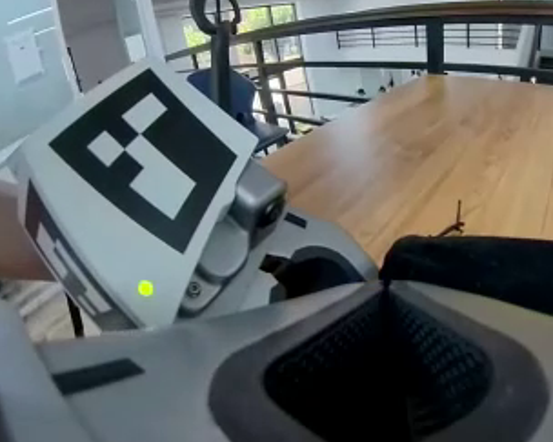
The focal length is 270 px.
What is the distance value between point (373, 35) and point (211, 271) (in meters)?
7.621

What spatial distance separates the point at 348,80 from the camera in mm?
6584

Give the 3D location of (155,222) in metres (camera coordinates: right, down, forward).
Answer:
(-0.038, 0.002, 0.092)

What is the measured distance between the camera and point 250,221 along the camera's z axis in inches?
4.76

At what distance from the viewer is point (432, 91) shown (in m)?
0.549

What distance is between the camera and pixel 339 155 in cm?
42.0

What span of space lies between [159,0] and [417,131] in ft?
20.190

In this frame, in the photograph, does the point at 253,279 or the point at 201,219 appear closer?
the point at 201,219

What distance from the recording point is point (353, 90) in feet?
21.986

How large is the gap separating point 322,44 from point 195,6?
713.3 cm

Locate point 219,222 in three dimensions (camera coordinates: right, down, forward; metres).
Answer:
(-0.024, 0.001, 0.122)

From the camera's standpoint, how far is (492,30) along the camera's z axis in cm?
372.5

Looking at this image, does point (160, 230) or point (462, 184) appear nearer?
point (160, 230)

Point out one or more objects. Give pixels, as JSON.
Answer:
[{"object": "railing", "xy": [539, 31]}]

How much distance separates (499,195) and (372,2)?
7.427m

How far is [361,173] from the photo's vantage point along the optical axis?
36.1cm

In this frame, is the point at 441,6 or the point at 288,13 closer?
the point at 441,6

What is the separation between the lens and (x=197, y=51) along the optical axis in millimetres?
2386
